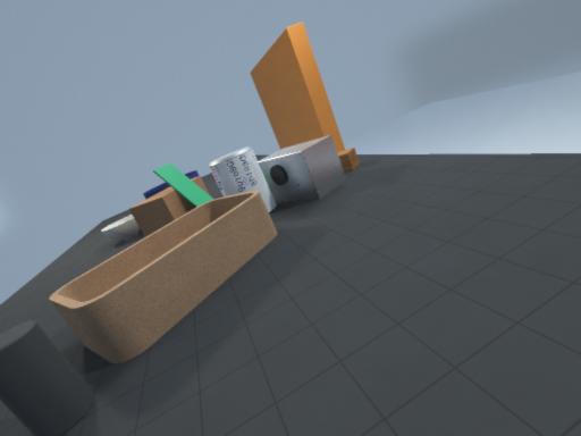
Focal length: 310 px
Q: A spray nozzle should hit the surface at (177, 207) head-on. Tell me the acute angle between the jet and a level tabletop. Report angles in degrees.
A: 0 degrees
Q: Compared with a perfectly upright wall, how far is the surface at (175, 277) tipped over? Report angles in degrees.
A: 0 degrees
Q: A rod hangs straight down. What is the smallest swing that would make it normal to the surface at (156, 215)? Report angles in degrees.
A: 90 degrees
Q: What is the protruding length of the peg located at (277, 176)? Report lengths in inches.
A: 0.3 inches
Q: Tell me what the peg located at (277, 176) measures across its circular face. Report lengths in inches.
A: 1.4 inches
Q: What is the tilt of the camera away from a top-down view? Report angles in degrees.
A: 72 degrees
